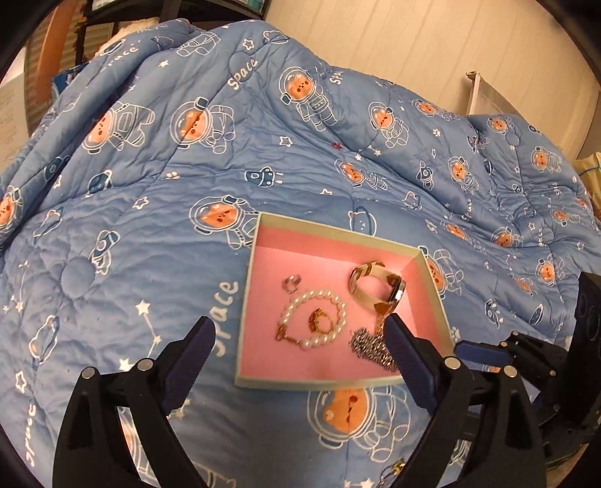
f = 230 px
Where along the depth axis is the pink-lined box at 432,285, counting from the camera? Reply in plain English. The photo places the pink-lined box at 432,285 at a depth of 0.222 m.
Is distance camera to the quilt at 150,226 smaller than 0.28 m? Yep.
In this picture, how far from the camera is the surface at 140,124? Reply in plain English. By my estimate, the surface at 140,124 is 0.218 m from the camera.
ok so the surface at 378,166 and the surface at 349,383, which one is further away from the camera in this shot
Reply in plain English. Depth comparison of the surface at 378,166 and the surface at 349,383: the farther is the surface at 378,166.
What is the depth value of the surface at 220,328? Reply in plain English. The surface at 220,328 sits 0.177 m from the camera.
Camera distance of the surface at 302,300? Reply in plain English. The range from the camera to the surface at 302,300 is 0.215 m.
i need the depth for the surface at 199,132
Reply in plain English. By my estimate, the surface at 199,132 is 0.281 m from the camera.
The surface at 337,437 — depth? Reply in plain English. Relative to the camera, the surface at 337,437 sits at a depth of 0.140 m.
